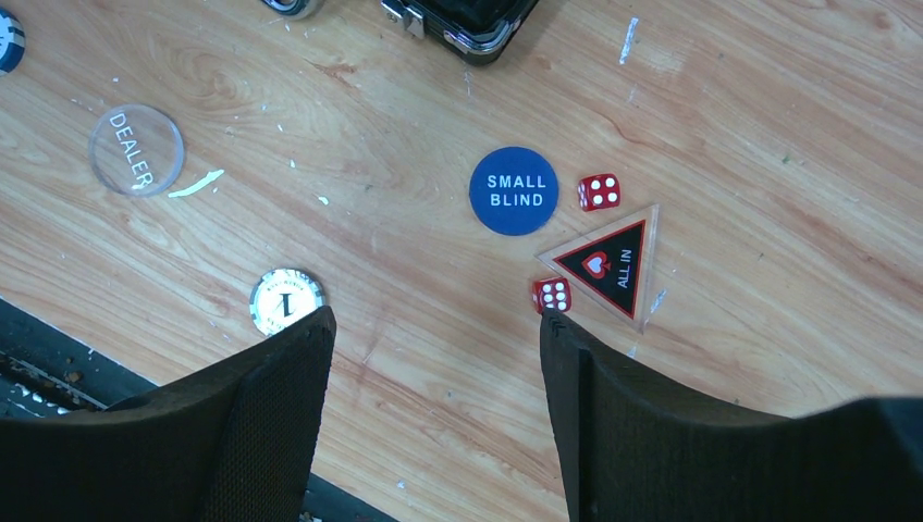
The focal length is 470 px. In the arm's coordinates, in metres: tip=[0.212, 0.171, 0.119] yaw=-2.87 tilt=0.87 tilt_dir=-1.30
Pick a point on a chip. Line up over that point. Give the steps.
Chip: pixel (286, 296)
Spot straight below the gripper: (447, 295)
Offset right in the image: about -0.086 m
Offset up in the image: about 0.000 m
Image right, in the arm's axes = (cos(yaw), sin(yaw)) = (cos(-2.87), sin(-2.87)) = (-0.963, -0.268)
Image up, in the arm's axes = (-sin(yaw), cos(yaw)) = (0.268, -0.963)
Move = offset right * image right + offset up * image up = -0.086 * (-0.963, -0.268) + 0.000 * (0.268, -0.963) = (0.083, 0.023) m
New position = tip + move = (0.212, 0.171) + (0.083, 0.023) = (0.295, 0.194) m
Length of the move = sqrt(0.083^2 + 0.023^2) = 0.086 m
Lined up before the move (within 0.02 m)? 0.086 >= 0.02, so no
